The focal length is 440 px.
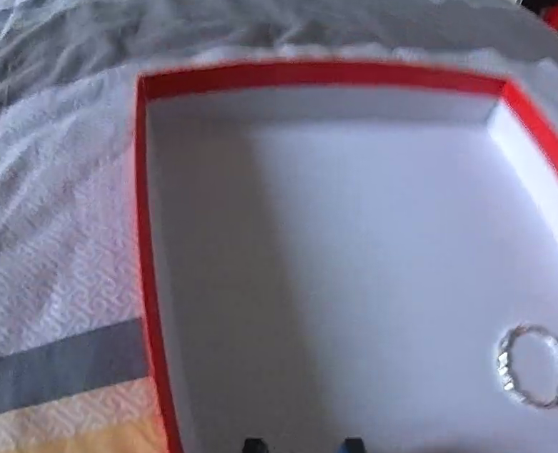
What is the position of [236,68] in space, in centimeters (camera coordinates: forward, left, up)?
(19.9, 2.0, 7.6)

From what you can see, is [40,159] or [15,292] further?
[40,159]

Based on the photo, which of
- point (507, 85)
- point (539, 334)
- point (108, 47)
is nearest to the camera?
point (539, 334)

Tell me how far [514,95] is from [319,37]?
0.492 ft

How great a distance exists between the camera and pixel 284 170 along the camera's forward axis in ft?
0.683

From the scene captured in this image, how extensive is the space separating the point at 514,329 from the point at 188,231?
146 mm

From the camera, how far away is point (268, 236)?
7.18 inches

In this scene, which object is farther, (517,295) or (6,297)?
(517,295)

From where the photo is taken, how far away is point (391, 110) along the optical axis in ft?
0.774

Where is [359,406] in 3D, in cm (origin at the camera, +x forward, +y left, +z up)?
(14.0, -2.8, -6.2)

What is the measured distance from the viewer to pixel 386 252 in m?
0.185

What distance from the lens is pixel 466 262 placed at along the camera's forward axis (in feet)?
0.617

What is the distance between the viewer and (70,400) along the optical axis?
129mm

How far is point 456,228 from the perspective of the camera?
200 mm

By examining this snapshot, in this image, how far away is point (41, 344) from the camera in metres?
0.142

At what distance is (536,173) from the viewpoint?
218mm

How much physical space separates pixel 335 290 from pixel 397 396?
0.156 ft

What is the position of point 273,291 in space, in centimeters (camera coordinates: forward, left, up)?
(16.5, 0.2, -2.5)

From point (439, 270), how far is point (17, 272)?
0.180m

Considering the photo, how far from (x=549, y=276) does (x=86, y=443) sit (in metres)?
0.220

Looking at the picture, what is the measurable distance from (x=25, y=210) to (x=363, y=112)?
0.177 meters

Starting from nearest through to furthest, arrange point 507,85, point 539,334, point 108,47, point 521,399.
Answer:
point 521,399 < point 539,334 < point 507,85 < point 108,47
